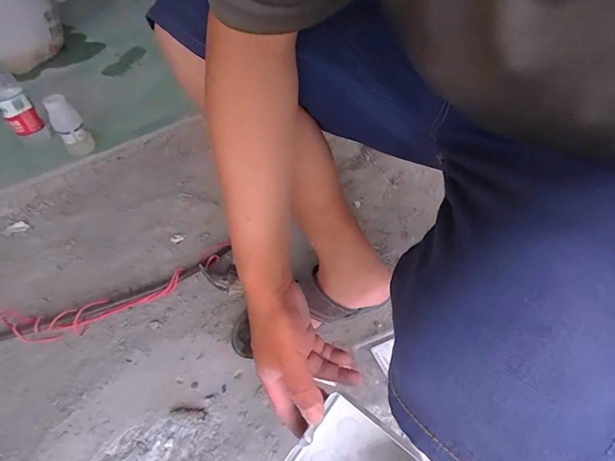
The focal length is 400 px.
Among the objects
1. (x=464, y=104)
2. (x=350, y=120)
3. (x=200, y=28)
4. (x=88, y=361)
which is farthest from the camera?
(x=88, y=361)

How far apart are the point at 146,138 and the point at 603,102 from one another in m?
0.93

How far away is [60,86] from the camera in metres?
1.11

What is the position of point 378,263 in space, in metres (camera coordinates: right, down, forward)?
(0.103, 0.048, 0.581)

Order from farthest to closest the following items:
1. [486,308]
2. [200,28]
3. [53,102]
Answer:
[53,102], [200,28], [486,308]

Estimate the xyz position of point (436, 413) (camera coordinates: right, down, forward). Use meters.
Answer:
(0.063, 0.090, 0.195)

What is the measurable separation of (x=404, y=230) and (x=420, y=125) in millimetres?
339

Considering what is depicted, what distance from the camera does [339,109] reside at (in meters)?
0.45

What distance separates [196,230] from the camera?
0.79m

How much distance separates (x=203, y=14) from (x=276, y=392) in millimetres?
388

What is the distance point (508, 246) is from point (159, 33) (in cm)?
39.6

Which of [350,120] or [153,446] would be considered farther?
[153,446]

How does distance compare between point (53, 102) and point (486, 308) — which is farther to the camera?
point (53, 102)

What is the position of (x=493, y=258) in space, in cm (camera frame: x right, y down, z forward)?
(9.8, 1.5, 21.0)

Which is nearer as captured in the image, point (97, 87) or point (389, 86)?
point (389, 86)

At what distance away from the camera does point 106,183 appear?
899 millimetres

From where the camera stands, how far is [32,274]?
74.3 cm

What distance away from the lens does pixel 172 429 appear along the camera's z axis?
541 millimetres

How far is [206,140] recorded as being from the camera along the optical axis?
94.4 centimetres

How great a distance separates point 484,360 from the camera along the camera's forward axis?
0.18 metres

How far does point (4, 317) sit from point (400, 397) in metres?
0.71

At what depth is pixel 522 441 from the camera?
0.18m

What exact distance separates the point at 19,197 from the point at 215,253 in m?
0.48
